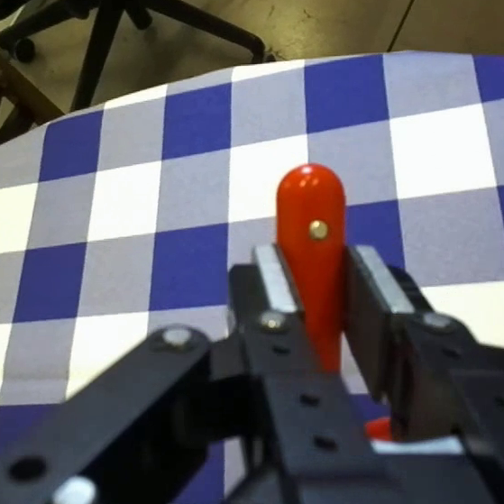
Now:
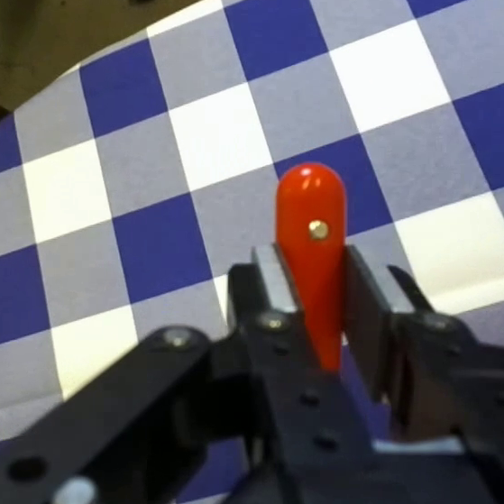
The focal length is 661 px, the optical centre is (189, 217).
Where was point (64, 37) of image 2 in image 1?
hidden
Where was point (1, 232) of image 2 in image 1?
out of view
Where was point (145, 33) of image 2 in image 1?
[108, 105]
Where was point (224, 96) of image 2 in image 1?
[145, 167]
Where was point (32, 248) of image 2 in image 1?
out of view
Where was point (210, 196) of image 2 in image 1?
[105, 247]
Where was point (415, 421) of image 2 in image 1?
on the gripper
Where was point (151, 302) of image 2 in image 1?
[31, 323]
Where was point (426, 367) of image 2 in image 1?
on the gripper
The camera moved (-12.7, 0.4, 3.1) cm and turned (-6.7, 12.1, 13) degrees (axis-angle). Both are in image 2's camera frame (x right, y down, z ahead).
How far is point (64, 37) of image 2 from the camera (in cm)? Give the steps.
Same point in image 1: hidden, so can't triangulate
Depth ≈ 127.5 cm
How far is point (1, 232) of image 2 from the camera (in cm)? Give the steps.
Same point in image 1: out of view, so can't triangulate
Depth ≈ 33.3 cm
